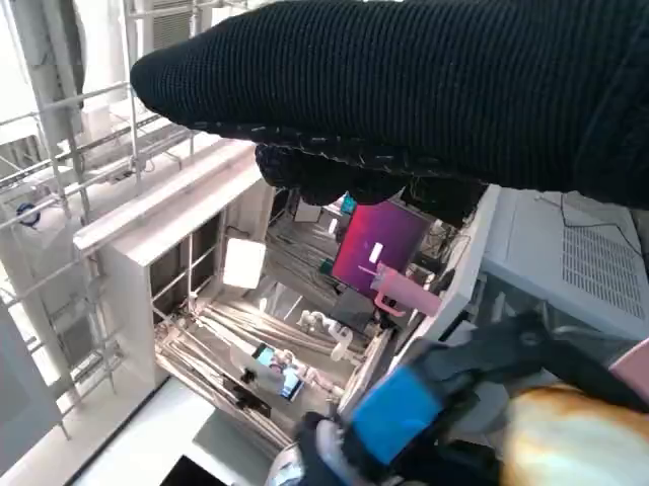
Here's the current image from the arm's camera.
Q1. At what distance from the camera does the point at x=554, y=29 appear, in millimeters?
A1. 63 mm

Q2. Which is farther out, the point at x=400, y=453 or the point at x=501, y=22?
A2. the point at x=400, y=453

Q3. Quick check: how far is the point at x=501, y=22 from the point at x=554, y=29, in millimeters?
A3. 8 mm

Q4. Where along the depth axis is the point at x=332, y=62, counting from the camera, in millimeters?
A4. 73 mm

